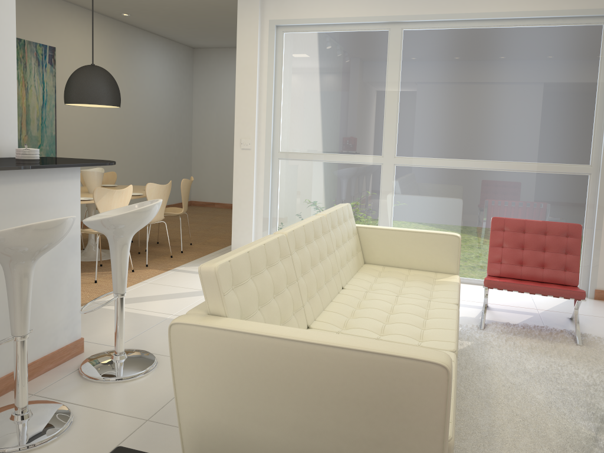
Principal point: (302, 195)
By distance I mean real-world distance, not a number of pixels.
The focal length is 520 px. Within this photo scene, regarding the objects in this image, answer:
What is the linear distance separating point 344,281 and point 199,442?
176 cm

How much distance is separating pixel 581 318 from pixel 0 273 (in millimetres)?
4311

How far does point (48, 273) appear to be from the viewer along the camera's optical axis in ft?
9.89

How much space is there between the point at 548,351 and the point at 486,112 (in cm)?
249

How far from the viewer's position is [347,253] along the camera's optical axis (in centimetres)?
369

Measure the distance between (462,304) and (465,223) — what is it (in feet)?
3.25

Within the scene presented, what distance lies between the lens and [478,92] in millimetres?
5209

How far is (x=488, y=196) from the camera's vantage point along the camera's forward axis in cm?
527

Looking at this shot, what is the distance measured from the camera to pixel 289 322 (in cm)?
244

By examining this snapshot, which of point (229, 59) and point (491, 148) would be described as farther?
point (229, 59)

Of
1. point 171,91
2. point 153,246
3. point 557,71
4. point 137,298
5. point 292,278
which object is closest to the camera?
point 292,278

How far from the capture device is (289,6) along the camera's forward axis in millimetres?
5645

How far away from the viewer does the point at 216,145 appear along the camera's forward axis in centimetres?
1055

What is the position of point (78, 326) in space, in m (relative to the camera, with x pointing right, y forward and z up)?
(-1.40, 3.28, -0.82)

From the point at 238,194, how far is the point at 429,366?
4.49 meters

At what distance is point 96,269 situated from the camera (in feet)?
16.2

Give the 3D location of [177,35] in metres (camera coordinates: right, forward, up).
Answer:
(-2.22, 9.32, 2.85)

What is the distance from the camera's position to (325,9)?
18.1 feet

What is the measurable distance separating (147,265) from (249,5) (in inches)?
119

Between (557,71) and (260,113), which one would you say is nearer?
(557,71)

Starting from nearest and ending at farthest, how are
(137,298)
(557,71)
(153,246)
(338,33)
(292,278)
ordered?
(292,278), (137,298), (557,71), (338,33), (153,246)

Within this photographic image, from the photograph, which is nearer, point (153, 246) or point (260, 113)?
point (260, 113)

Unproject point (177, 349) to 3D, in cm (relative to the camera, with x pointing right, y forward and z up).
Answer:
(-44, 185, -55)
